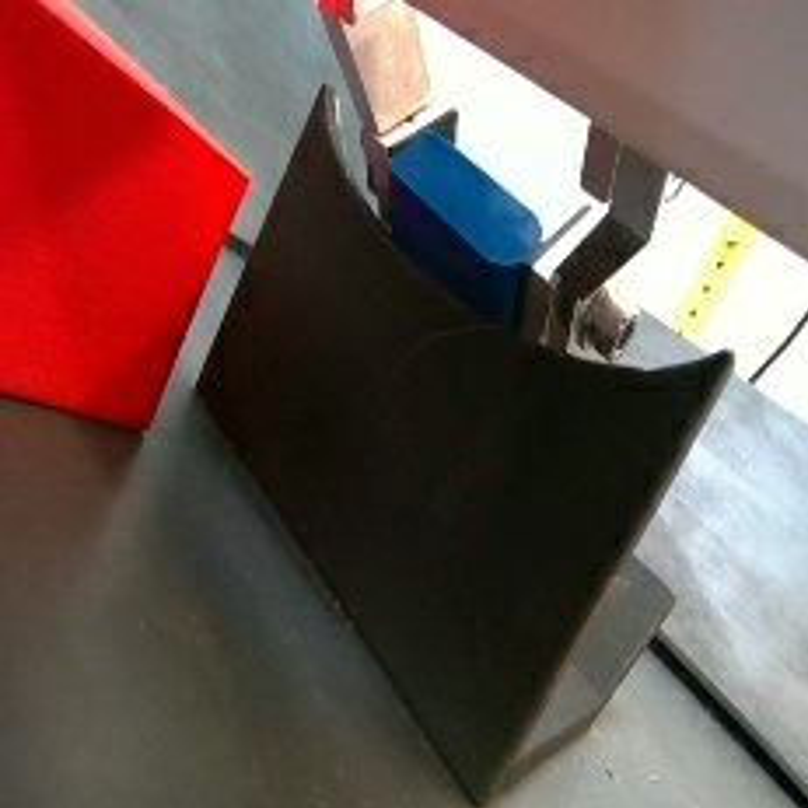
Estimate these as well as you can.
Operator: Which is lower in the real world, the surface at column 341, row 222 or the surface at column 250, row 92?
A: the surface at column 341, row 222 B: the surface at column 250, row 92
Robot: A: the surface at column 341, row 222
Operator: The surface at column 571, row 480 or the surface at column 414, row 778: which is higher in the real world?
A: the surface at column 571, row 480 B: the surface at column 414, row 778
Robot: A: the surface at column 571, row 480
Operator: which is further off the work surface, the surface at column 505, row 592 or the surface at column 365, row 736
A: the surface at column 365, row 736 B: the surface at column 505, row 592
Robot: B: the surface at column 505, row 592
